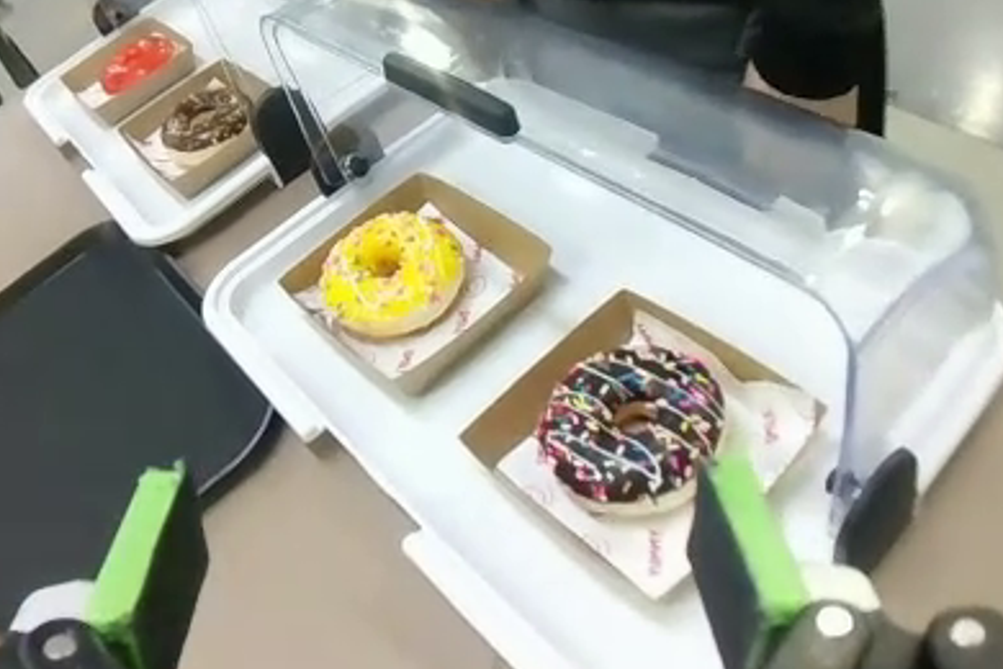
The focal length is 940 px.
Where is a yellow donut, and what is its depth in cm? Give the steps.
Position in the image: (394, 274)
Edge pixels: (322, 276), (464, 276)
Size in pixels = 464 − 322 = 142 px
Actual size ≈ 9.2 cm
Depth = focal length × actual size / size in pixels = 940 × 9.2 / 142 = 60.9 cm
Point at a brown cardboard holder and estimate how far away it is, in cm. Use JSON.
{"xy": [525, 253], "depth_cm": 54.6}
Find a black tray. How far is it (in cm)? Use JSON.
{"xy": [86, 376], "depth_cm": 70.8}
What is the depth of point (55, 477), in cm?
63.2
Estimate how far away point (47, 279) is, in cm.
83.5
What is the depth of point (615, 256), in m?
0.548
